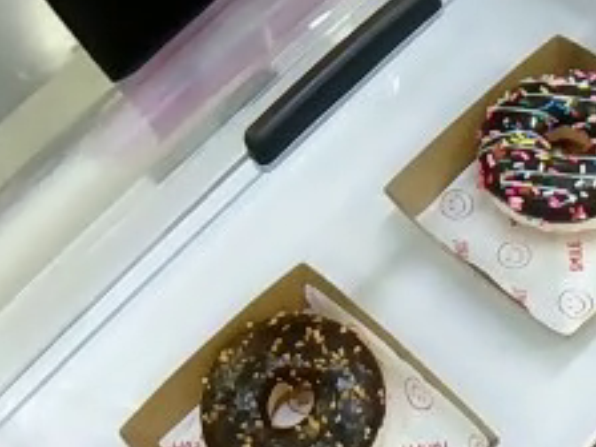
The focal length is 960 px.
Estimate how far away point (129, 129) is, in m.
0.36
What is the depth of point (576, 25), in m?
0.56
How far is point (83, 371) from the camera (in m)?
0.50
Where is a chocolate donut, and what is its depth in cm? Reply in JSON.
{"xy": [283, 355], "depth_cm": 46.7}
